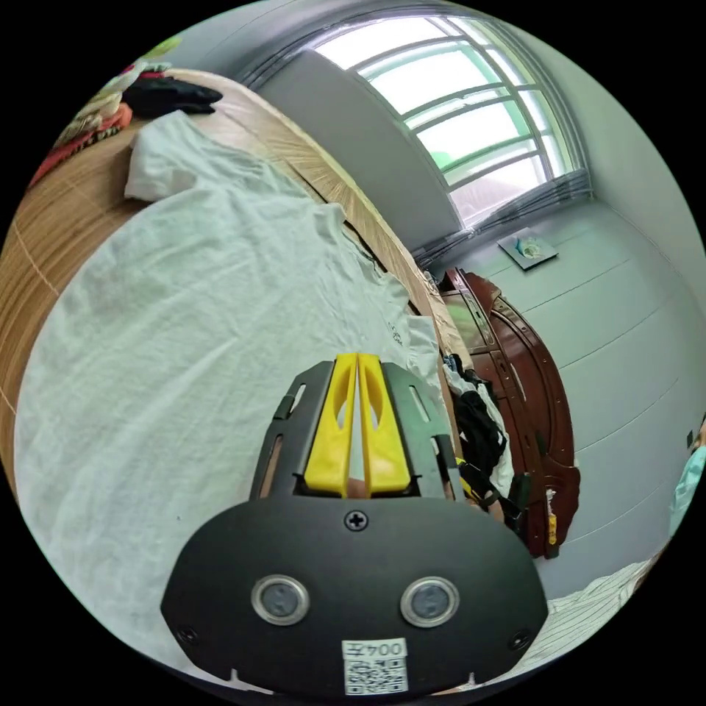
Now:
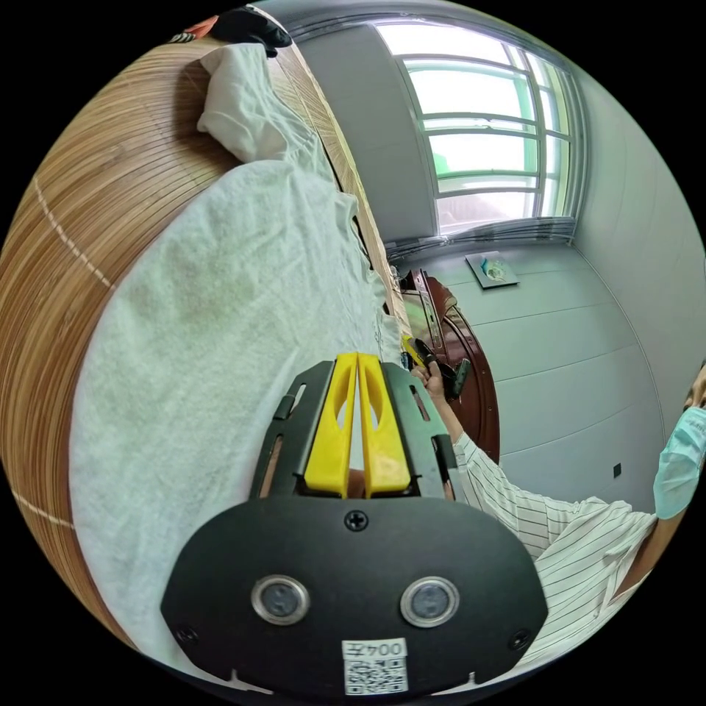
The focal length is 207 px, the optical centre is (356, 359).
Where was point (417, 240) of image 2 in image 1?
[444, 240]
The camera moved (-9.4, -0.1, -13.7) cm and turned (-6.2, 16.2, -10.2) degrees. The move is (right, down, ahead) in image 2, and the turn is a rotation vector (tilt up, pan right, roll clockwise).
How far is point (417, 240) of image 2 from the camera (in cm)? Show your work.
In image 1: (444, 240)
Lens distortion: too large to triangulate
Estimated depth ≈ 296.4 cm
